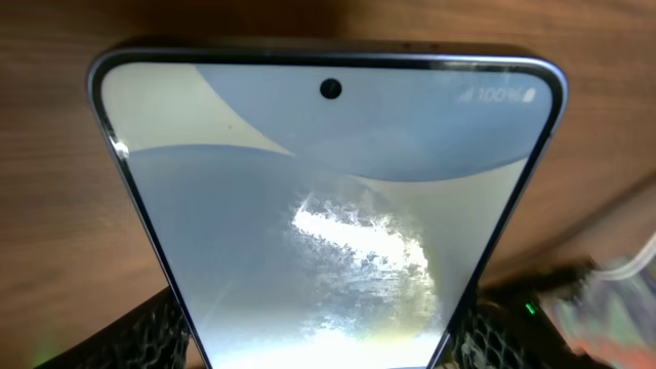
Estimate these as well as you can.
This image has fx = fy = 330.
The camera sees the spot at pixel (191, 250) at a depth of 74 mm.
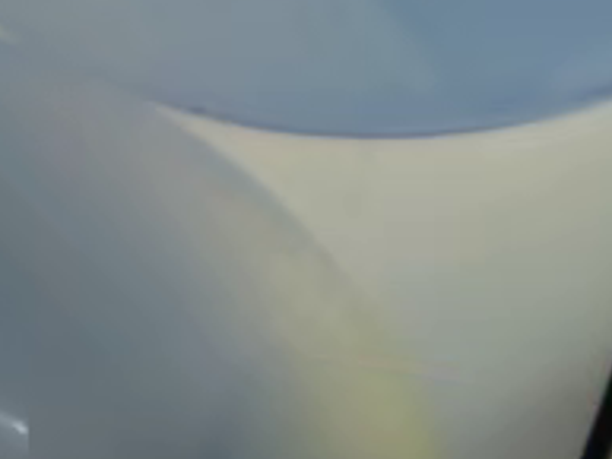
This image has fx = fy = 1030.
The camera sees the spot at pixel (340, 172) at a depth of 65 mm.
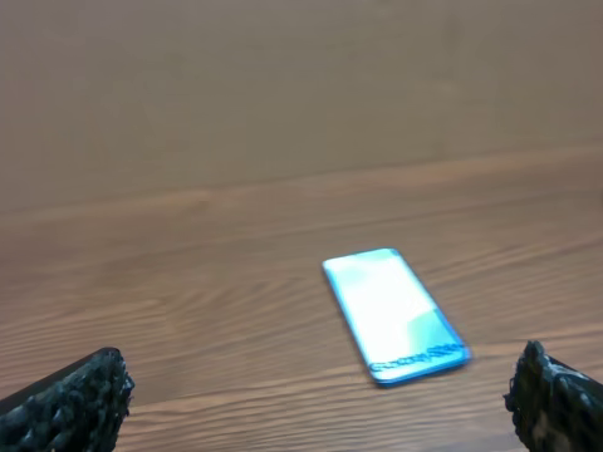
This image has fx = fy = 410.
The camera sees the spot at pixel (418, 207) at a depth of 509 mm.
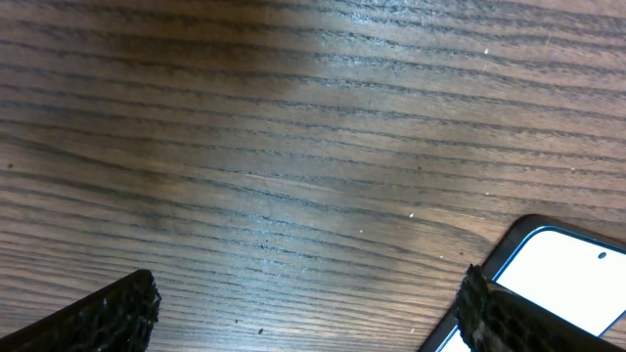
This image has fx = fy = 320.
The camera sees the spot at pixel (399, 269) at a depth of 128 mm.
